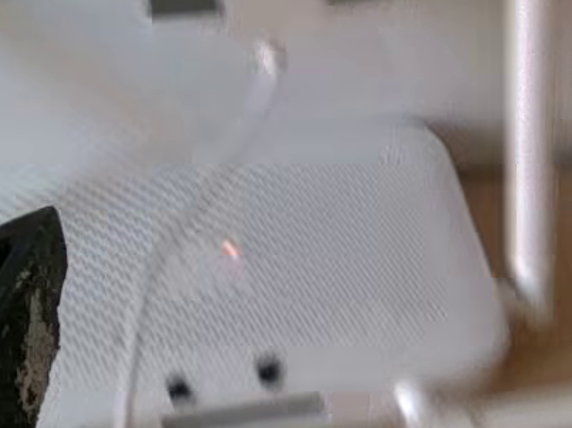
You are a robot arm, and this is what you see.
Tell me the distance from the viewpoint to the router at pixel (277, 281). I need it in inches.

Somewhere near 13.0 in.

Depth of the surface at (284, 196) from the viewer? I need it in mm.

About 354 mm.

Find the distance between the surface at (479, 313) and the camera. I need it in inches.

Approximately 12.4 in.

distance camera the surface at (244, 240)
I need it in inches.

Looks like 13.5 in.

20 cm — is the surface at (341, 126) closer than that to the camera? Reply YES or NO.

NO

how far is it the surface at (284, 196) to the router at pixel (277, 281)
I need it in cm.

Around 3.9 cm.

